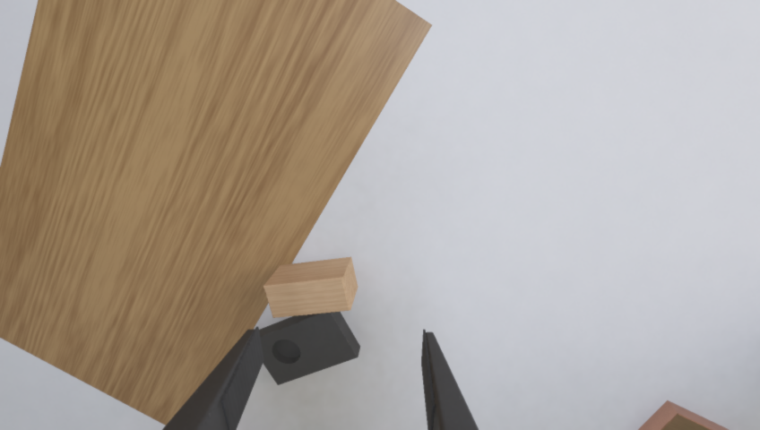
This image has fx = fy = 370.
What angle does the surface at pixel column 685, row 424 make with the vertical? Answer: about 89 deg
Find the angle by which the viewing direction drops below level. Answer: about 71 deg
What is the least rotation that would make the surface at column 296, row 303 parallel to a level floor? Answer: about 0 deg
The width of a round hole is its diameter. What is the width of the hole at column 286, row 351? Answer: about 2 centimetres
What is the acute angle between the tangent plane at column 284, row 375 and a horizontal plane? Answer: about 0 deg
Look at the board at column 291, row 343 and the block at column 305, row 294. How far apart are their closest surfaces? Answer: about 1 centimetre
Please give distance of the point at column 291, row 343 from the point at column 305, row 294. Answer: about 7 centimetres
